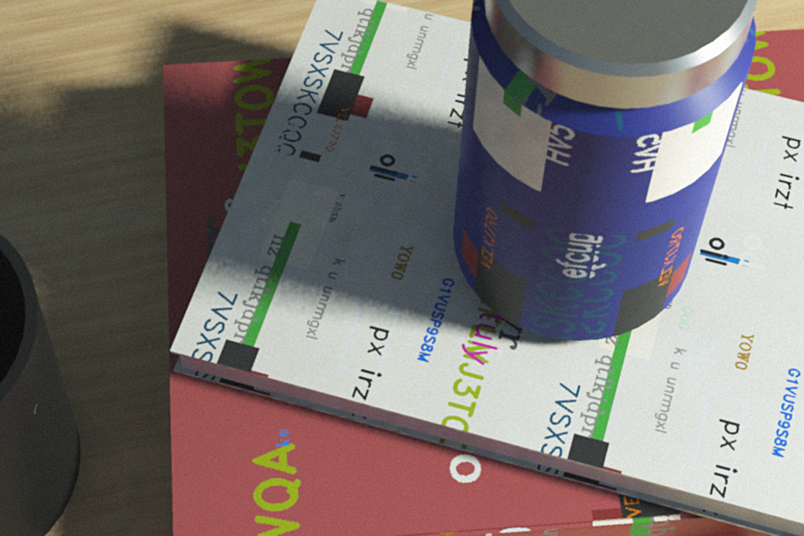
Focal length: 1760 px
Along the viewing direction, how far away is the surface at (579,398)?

The camera is 46.3cm from the surface at (579,398).

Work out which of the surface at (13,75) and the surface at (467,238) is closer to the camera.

The surface at (467,238) sits closer.

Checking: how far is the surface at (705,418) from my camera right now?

46.1cm.

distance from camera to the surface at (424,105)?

The surface at (424,105) sits about 51.3cm away.

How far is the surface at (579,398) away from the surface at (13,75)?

Around 21.9cm, point to point.

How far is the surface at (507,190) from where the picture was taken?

Depth: 42.2cm.

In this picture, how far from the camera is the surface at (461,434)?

Estimated at 46.3cm.

